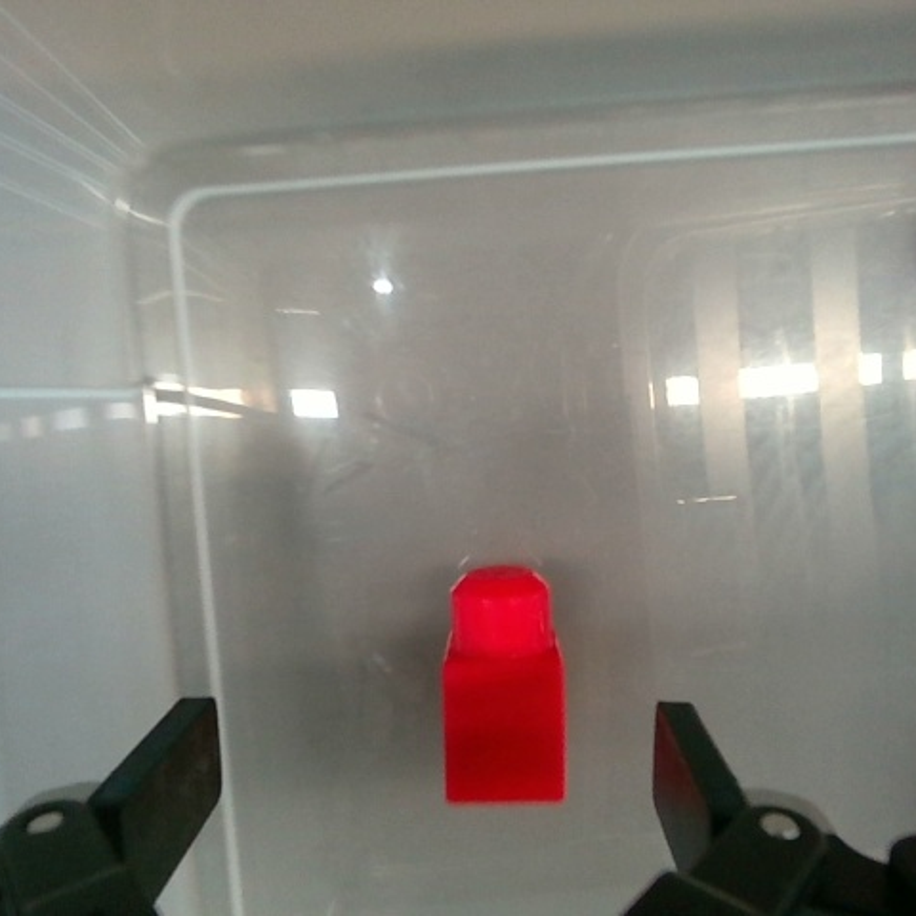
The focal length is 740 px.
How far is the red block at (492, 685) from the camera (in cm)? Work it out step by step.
Physical span ≈ 3.0 cm
Edge pixels: (443, 685), (565, 685)
Apparent span = 565 − 443 = 122 px
Distance from the camera = focal length × physical span / apparent span = 740 × 3.0 / 122 = 18.2 cm
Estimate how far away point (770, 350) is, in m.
0.22
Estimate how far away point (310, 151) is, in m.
0.22
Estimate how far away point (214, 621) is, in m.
0.23
